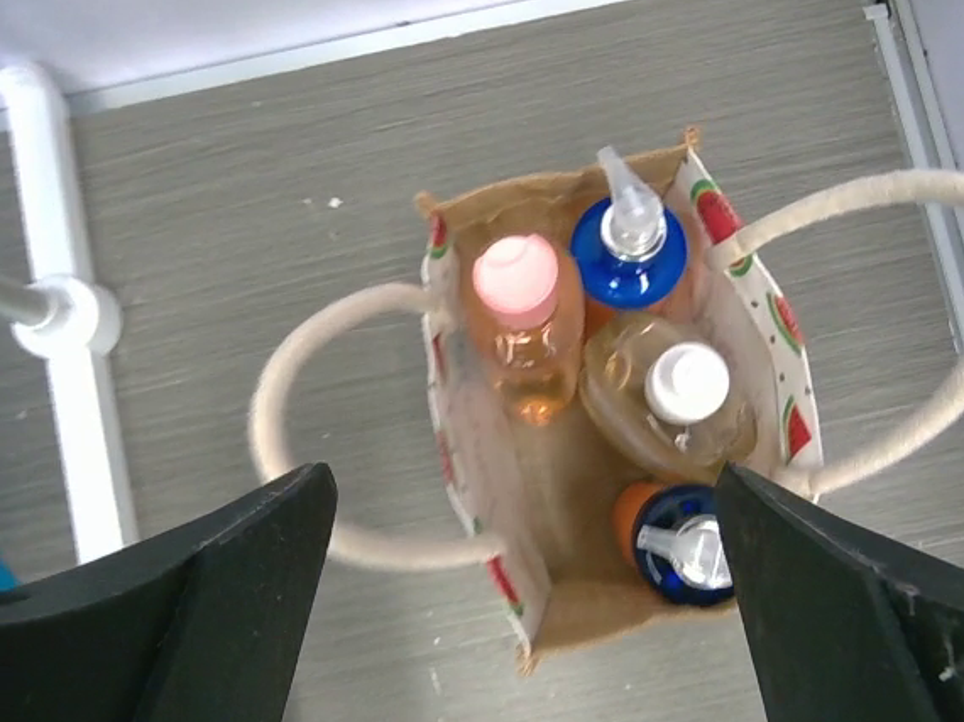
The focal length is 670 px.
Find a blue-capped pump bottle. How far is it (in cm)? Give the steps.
Pixel: (629, 249)
Endpoints: (612, 149), (640, 309)
Size in pixels = sqrt((640 - 612)^2 + (309 - 149)^2) = 162 px
True size ≈ 7.5 cm
Depth = focal length * true size / size in pixels = 670 * 7.5 / 162 = 31.0 cm
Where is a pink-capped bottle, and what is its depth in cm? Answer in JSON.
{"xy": [528, 317], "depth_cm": 25.2}
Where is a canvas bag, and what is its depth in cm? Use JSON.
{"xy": [465, 452], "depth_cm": 32.2}
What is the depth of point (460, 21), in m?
0.472
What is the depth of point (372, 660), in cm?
42.7
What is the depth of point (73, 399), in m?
0.431
